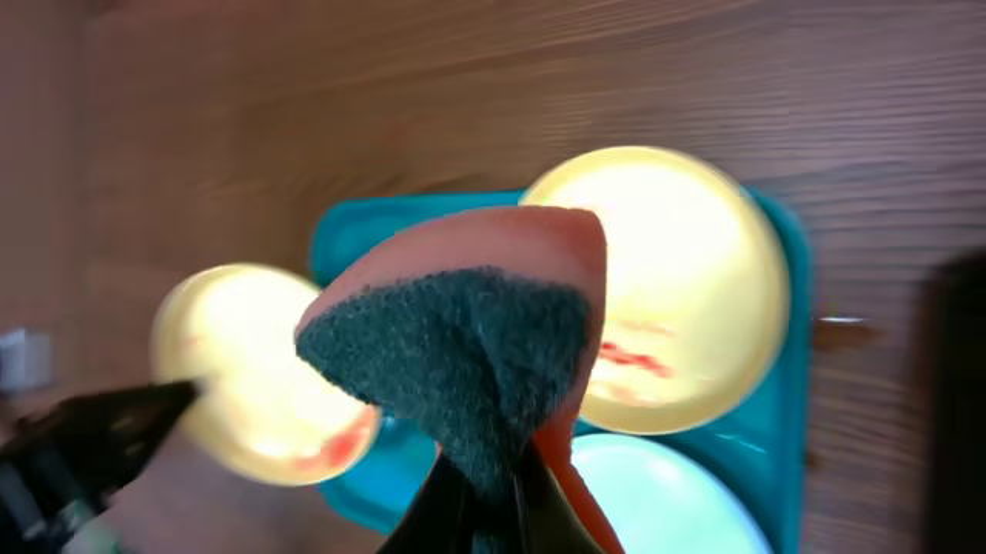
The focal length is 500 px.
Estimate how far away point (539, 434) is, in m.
0.085
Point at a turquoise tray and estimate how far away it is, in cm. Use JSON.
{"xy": [747, 445], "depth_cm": 30.9}
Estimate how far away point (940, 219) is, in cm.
26.2
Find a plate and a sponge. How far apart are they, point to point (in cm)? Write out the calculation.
Plate: pixel (285, 430), depth ≈ 40.8 cm
Sponge: pixel (450, 345), depth ≈ 8.3 cm
Gap across the image ≈ 19.7 cm
Depth gap = 40.8 - 8.3 = 32.5 cm
Distance = √(gap across the image² + depth gap²) = √(19.7² + 32.5²) = 38.0 cm
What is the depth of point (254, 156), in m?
0.560
